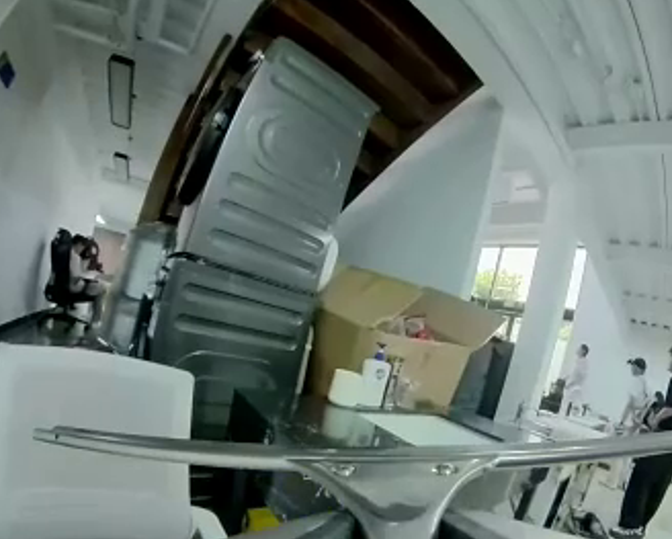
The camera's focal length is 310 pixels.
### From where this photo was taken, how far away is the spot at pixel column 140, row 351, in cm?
About 95.4 cm.

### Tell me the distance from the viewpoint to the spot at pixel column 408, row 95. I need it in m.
About 2.093 m.

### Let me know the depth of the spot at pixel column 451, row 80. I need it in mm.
About 1969 mm.

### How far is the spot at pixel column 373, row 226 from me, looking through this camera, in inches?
About 101.5 in.

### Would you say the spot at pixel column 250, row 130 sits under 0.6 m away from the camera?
No.

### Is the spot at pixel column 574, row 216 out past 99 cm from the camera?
Yes.

